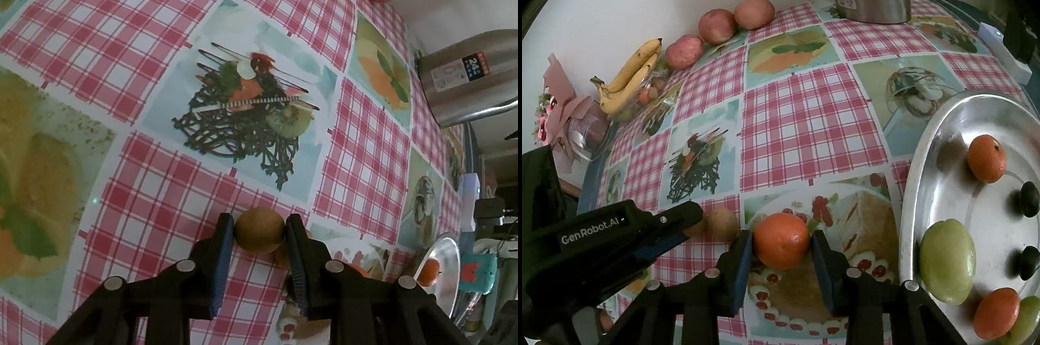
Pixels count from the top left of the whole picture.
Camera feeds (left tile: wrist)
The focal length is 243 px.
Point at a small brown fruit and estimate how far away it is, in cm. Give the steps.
Position in the image: (258, 231)
Opposite edges: (259, 206), (259, 254)
Apparent span = 254 - 206 = 48 px
True span ~ 2.4 cm
Distance = focal length * true span / apparent span = 243 * 2.4 / 48 = 12.1 cm
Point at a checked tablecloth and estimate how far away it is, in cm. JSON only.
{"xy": [102, 9], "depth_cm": 10.9}
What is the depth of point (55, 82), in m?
0.09
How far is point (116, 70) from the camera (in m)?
0.11
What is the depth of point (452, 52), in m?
0.25
